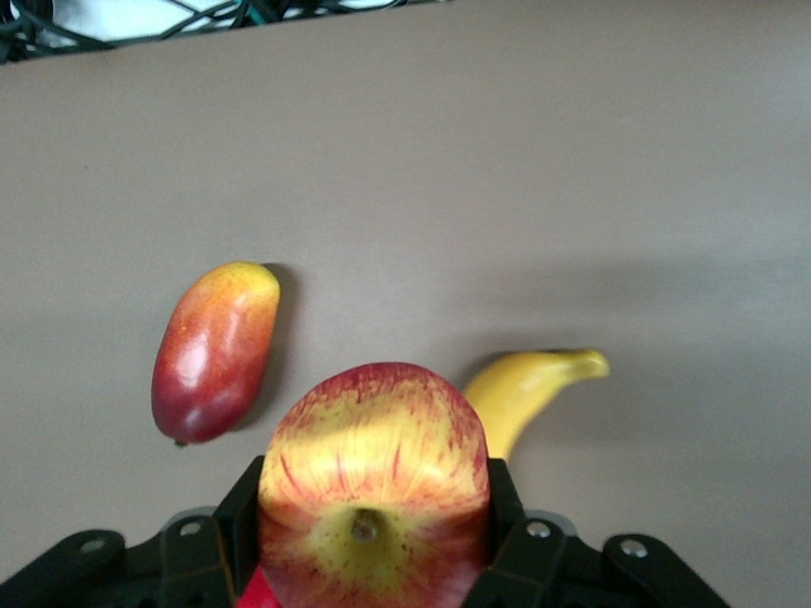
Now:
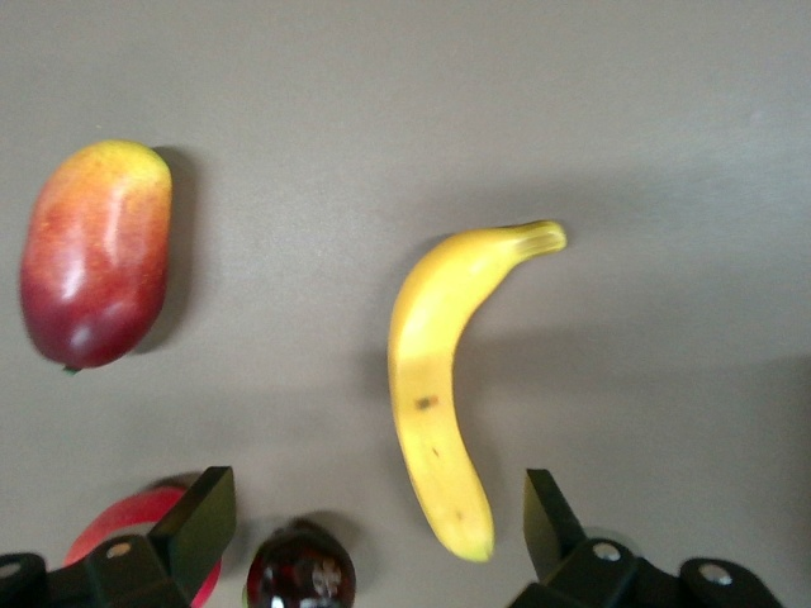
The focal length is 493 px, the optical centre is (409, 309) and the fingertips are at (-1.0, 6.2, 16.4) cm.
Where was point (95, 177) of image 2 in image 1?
[227, 294]
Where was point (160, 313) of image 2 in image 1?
[256, 401]
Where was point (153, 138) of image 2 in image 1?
[266, 256]
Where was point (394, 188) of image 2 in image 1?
[459, 306]
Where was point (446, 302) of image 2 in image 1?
[503, 415]
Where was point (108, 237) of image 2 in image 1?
[229, 341]
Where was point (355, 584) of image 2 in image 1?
out of view
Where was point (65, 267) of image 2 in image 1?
[194, 363]
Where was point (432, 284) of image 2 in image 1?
[490, 397]
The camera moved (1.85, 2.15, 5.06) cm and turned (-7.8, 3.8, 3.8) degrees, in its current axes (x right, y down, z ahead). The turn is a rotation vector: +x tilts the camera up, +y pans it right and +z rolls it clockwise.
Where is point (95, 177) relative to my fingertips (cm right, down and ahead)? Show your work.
In image 1: (227, 294)
Lens distortion: small
Without the rotation = (227, 294) rotated by (7.8, -3.8, -3.8) degrees = (183, 239)
Disparity in x = 183 - 95 = 88 px
Pixels from centre = 183 - 409 = -226 px
Depth = (focal length · move right - pixels from centre · move ahead) / disparity = (493 · 1.85 - (-226) · 5.06) / 88 = (912.05 - (-1143.56)) / 88 = 2055.61 / 88 = 23.4 cm
Right of the camera ≈ -15.1 cm
Down from the camera ≈ -6.3 cm
From the fingertips = (right, down, depth) - fingertips = (-15.1, -6.3, 23.4) - (-1.0, 6.2, 16.4) = (-14.1, -12.5, 7.0) cm
Between the fingers? no
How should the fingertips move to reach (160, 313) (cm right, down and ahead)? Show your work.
In image 1: (256, 401)
Lens distortion: small
Without the rotation = (256, 401) rotated by (7.8, -3.8, -3.8) degrees = (227, 345)
Disparity in x = 227 - 160 = 67 px
Pixels from centre = 227 - 409 = -182 px
Depth = (focal length · move right - pixels from centre · move ahead) / disparity = (493 · 1.85 - (-182) · 5.06) / 67 = (912.05 - (-920.92)) / 67 = 1832.97 / 67 = 27.4 cm
Right of the camera = (x - centre x) · depth / focal length = (160 - 409) · 27.4 / 493 = -13.8 cm
Down from the camera = (y - centre y) · depth / focal length = (313 - 309) · 27.4 / 493 = 0.2 cm
From the fingertips = (right, down, depth) - fingertips = (-13.8, 0.2, 27.4) - (-1.0, 6.2, 16.4) = (-12.8, -6.0, 11.0) cm
Between the fingers? no
